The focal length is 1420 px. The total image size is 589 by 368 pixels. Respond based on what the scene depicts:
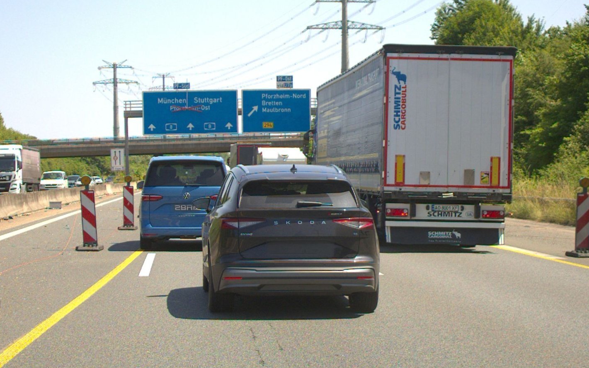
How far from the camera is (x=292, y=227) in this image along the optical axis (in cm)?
1423

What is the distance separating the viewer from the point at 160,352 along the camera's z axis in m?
11.9

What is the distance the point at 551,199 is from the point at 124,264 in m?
29.2

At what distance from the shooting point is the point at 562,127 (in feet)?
200

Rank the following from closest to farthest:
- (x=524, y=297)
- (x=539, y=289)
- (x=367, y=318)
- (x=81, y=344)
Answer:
(x=81, y=344) < (x=367, y=318) < (x=524, y=297) < (x=539, y=289)

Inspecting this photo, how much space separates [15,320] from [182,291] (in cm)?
332

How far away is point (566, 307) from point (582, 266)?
25.2 feet

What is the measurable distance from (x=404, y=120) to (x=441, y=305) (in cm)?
1093

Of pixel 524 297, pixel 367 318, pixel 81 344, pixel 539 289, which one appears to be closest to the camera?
pixel 81 344

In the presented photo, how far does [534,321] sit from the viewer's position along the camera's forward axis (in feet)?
49.2

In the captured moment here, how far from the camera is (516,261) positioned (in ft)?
83.4

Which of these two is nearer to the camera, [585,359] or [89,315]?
[585,359]

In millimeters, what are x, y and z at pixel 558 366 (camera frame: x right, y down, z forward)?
(2097, 1447, 11369)

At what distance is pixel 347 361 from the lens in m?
11.6

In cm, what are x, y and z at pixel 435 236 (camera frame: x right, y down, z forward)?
(271, 101, 2731)

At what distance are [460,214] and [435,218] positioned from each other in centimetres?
48

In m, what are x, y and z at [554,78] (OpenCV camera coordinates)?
(13.02, -5.27, 71.49)

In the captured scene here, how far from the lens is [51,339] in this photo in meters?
13.0

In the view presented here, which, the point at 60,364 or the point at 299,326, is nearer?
the point at 60,364

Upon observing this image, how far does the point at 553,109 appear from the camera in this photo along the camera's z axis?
68.8 m

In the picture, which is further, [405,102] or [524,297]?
[405,102]

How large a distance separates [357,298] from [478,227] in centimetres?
1312

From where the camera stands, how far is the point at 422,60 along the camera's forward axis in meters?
27.0
